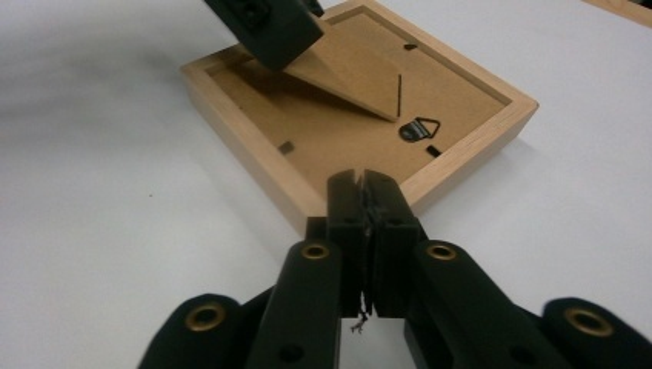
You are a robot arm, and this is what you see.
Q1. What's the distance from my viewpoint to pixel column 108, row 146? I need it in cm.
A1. The depth is 16.4 cm.

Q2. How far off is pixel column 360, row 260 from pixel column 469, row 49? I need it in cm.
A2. Just about 21.0 cm.

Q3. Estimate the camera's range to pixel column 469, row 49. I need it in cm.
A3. That's 23.0 cm.

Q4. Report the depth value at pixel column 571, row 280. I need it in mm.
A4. 137 mm or so.

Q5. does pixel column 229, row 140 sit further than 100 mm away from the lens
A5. Yep.

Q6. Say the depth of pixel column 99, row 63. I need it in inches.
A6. That's 7.9 in.

